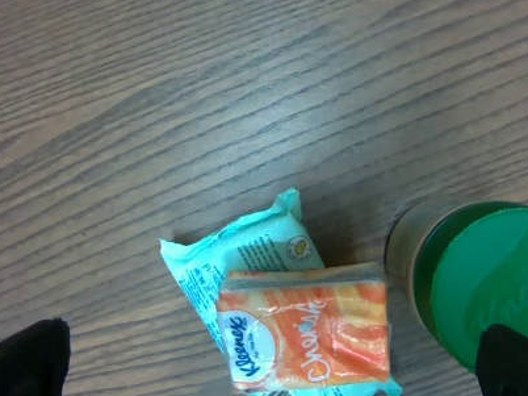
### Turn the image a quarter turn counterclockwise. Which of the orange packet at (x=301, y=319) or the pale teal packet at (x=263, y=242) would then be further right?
the orange packet

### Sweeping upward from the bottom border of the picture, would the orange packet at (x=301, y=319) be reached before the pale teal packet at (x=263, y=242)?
yes

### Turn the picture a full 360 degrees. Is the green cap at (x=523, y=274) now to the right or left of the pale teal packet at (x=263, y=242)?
right

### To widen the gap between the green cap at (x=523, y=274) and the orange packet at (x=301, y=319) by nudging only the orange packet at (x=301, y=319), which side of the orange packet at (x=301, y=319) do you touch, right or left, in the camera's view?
right

